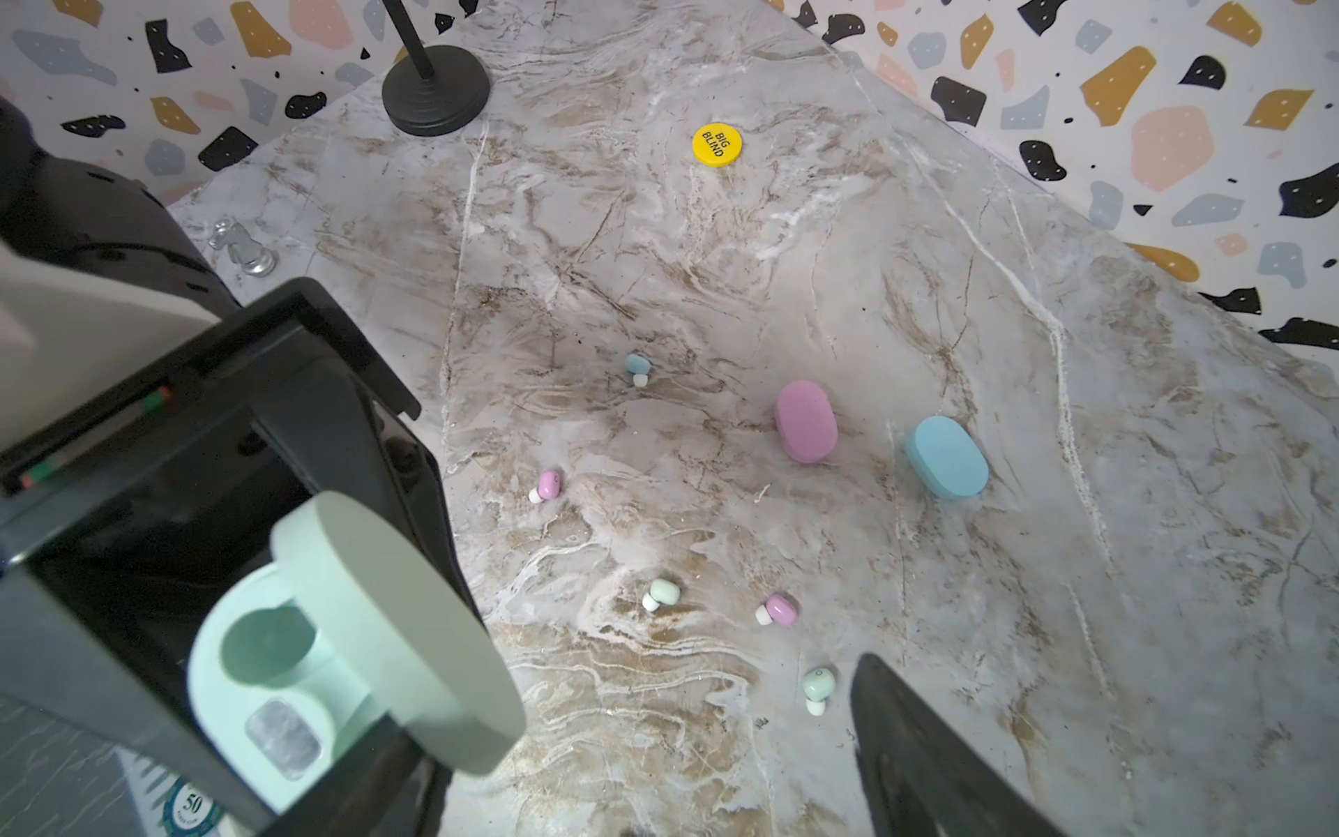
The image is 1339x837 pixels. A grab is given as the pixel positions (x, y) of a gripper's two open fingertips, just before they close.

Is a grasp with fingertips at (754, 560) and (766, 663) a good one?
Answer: Yes

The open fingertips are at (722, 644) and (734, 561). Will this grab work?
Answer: No

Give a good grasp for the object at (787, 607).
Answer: [[772, 578], [775, 644]]

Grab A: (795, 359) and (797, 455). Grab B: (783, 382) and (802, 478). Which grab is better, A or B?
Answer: B

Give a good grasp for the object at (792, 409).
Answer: [[762, 435], [839, 419]]

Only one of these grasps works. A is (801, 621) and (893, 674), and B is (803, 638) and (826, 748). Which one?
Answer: B

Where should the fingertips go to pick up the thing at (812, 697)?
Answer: [[770, 659], [862, 718]]

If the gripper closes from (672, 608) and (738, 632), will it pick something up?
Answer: No

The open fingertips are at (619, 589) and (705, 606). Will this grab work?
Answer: Yes

